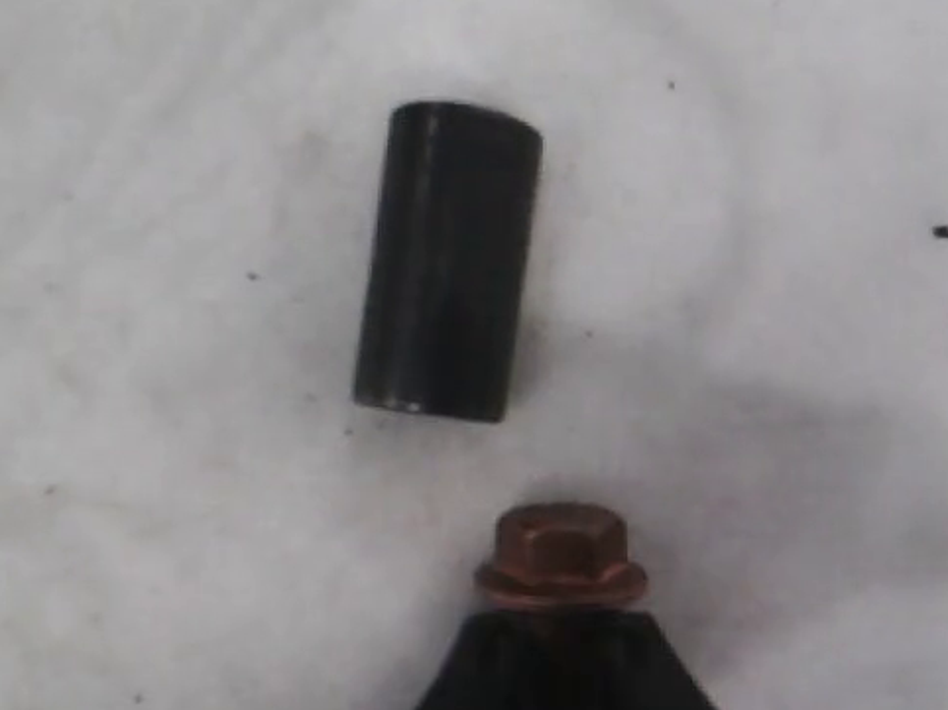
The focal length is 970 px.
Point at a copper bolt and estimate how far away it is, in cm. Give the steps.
Pixel: (563, 555)
Endpoints: (492, 554), (628, 554)
Size in the image = 628 - 492 = 136 px
Physical size ≈ 1.6 cm
Depth = focal length × physical size / size in the image = 970 × 1.6 / 136 = 11.4 cm
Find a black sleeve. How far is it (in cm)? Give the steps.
Pixel: (445, 256)
Endpoints: (427, 413), (470, 106)
Size in the image = √((470 - 427)² + (413 - 106)²) = 310 px
Physical size ≈ 3.4 cm
Depth = focal length × physical size / size in the image = 970 × 3.4 / 310 = 10.6 cm
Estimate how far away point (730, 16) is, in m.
0.128
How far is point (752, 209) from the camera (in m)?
0.129
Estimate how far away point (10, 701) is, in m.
0.113
